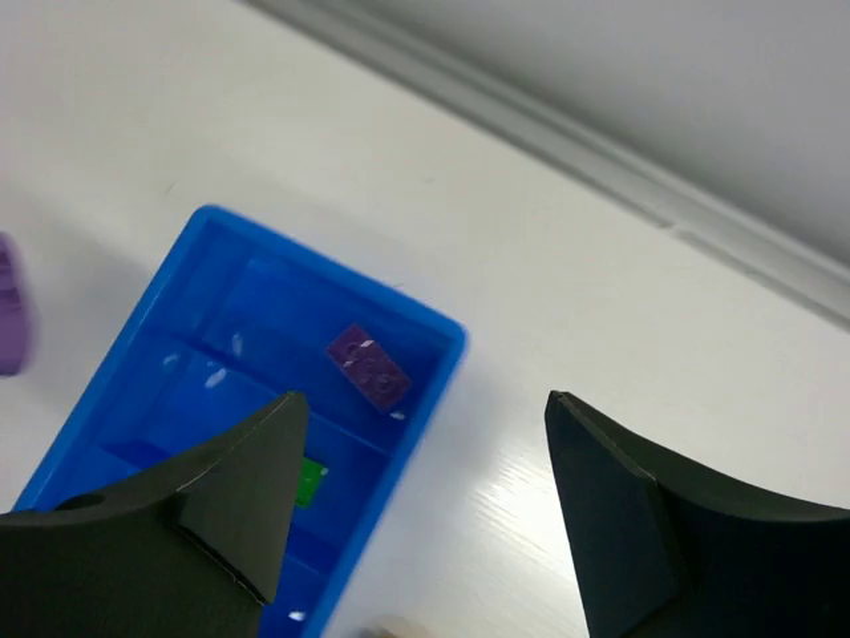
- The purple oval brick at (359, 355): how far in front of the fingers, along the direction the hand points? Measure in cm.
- 15.0 centimeters.
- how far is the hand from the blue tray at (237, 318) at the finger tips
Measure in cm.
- 29.8 centimeters.
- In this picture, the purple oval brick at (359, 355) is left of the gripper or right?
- Left.
